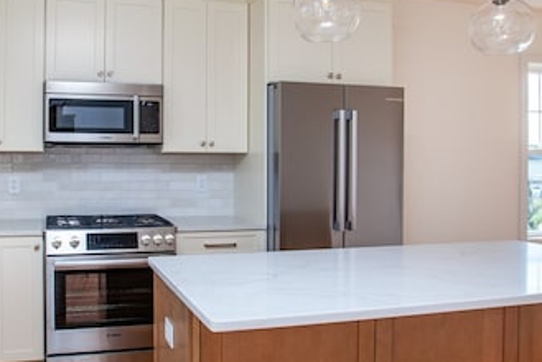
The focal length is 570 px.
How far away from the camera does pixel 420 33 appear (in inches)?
189

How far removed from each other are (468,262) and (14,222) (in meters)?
2.65

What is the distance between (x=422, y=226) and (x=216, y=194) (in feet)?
5.88

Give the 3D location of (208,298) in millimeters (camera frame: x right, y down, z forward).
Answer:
(-199, 364, 1775)

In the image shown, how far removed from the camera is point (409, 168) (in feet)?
15.8

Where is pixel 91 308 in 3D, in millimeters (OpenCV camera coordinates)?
(-1048, 740, 3255)

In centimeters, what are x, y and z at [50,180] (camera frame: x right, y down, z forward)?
(-151, -1, 376)

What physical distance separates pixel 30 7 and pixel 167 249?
172cm

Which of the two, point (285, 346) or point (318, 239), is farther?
point (318, 239)

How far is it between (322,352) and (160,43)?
8.07ft

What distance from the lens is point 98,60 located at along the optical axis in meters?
3.52

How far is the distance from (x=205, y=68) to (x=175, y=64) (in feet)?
0.67

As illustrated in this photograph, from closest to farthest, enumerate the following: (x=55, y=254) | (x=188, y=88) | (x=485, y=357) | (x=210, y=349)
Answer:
1. (x=210, y=349)
2. (x=485, y=357)
3. (x=55, y=254)
4. (x=188, y=88)

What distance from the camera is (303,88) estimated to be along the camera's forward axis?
11.6 feet

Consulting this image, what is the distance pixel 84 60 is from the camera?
3495mm

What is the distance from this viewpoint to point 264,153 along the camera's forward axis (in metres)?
3.66

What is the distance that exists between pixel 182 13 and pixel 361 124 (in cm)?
138

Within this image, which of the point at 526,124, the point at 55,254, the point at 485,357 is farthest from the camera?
the point at 526,124

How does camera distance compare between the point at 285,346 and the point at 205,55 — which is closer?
the point at 285,346

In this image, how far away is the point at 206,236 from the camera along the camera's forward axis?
11.5 ft

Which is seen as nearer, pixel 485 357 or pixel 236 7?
pixel 485 357

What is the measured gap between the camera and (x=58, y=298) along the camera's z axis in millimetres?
3172

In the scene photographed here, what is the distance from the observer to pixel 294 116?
3.51m
